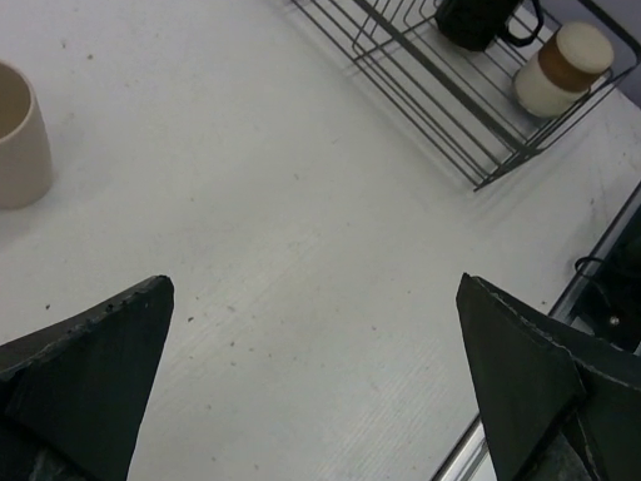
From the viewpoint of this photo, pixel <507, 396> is 11 cm away.
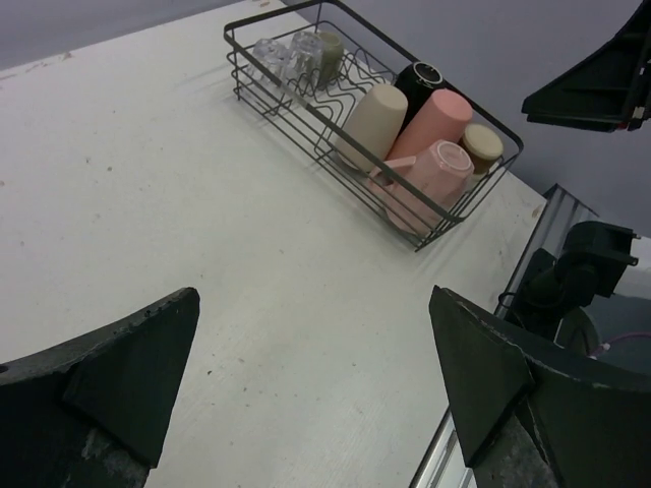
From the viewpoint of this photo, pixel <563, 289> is 49 cm away.
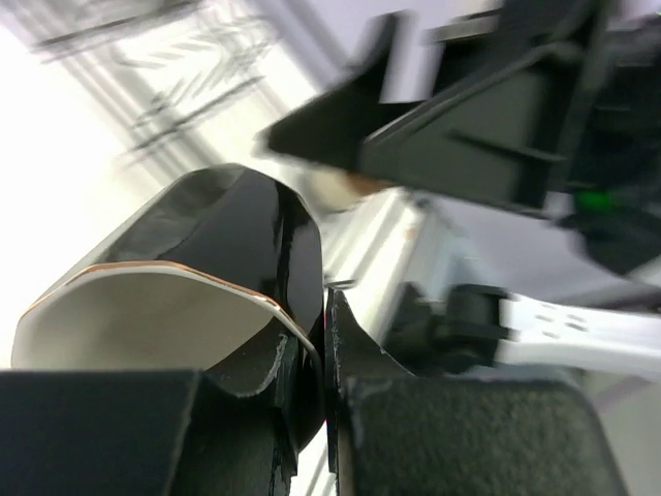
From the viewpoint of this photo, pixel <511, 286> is 77 cm away.
